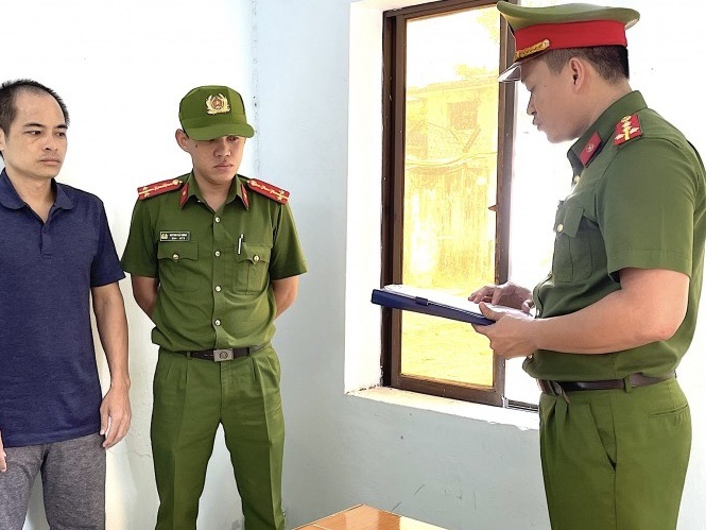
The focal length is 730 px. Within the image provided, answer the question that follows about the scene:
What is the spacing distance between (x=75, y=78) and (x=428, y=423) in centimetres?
162

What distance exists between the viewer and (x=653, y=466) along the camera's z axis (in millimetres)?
1408

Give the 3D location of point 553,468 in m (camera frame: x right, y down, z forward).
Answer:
(0.41, 0.42, 1.53)

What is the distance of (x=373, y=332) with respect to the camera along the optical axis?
112 inches

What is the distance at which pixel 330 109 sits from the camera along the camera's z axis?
2.71 meters

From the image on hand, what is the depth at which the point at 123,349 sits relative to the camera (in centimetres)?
216

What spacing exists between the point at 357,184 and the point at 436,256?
40 centimetres

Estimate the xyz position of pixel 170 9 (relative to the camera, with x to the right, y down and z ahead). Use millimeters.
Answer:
(-651, -912, 2599)

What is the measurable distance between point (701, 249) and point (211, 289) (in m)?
1.35

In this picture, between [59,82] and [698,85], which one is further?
[59,82]

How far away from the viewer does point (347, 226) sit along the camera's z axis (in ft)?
8.80

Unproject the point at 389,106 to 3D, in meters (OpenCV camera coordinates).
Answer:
(0.14, -0.60, 2.78)

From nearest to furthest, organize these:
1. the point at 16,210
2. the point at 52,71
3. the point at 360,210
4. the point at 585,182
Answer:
the point at 585,182 → the point at 16,210 → the point at 52,71 → the point at 360,210

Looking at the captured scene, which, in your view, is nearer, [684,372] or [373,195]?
[684,372]

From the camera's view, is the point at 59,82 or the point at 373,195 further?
the point at 373,195

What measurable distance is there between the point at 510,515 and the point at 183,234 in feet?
4.43

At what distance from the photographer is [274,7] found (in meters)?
2.85

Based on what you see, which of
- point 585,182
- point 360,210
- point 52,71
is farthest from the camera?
point 360,210

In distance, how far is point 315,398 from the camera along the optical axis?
2843 millimetres

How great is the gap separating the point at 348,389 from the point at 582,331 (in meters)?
1.51

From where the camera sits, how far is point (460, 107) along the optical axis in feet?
8.60

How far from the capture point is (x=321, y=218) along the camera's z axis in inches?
109
